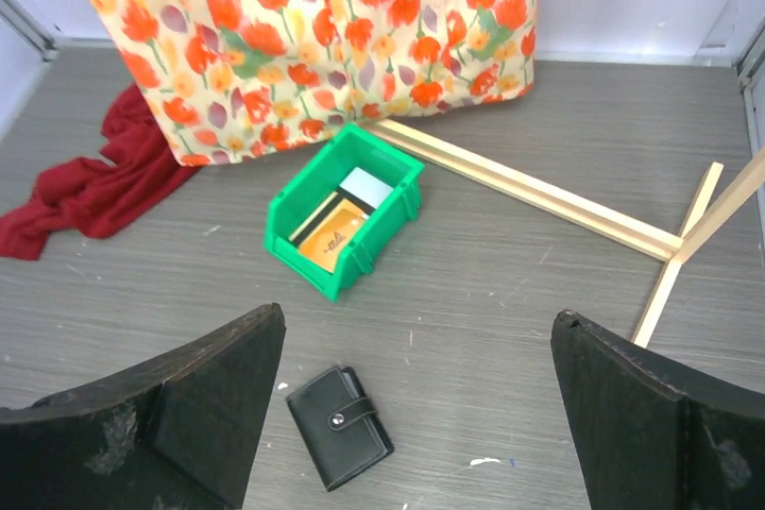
bigger irl: the green tray near (356, 149) or the black card holder near (332, 408)?
[1] the black card holder [2] the green tray
[2]
Does the green tray near (356, 149) need to move down or up in the image so that it reaches the black card holder near (332, 408)?
[1] down [2] up
[1]
